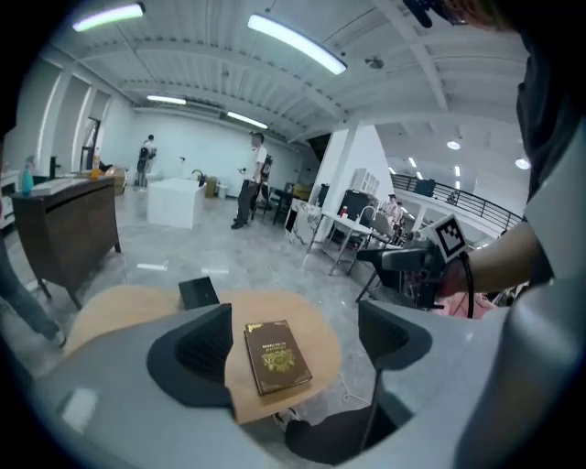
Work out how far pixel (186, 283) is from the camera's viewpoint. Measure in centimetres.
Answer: 39.8 cm.
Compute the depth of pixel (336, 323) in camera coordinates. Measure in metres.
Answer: 1.111 m.
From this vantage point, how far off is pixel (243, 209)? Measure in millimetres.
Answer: 2415 mm.
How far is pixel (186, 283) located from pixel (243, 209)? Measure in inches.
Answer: 86.5 in.
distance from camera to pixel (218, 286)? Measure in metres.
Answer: 1.069 m.
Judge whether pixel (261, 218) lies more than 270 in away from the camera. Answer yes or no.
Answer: No.
